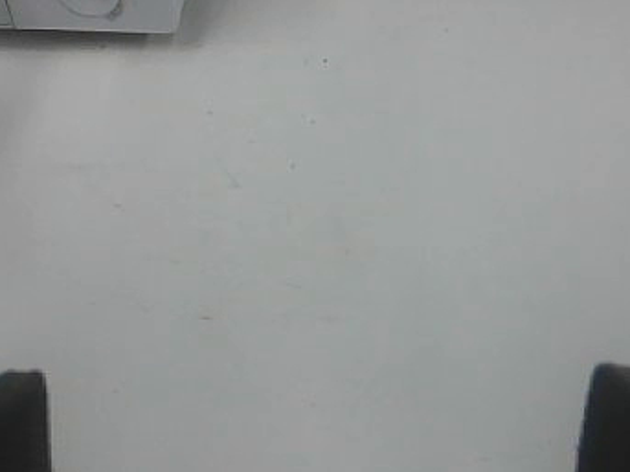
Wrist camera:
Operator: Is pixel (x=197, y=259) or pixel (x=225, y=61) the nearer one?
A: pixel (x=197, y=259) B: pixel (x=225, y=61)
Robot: A
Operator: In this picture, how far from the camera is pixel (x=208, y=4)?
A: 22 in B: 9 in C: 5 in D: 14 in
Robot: A
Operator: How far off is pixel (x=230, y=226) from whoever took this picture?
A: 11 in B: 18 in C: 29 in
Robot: B
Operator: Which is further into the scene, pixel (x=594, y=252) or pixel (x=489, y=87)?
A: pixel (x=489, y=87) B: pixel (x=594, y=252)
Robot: A
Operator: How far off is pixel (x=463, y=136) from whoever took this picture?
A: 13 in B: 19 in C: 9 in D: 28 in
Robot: B
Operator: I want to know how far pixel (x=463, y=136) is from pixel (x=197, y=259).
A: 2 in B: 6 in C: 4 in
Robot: B
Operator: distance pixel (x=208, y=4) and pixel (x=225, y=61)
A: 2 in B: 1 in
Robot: A
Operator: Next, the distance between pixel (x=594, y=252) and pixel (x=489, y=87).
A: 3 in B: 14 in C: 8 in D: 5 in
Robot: D
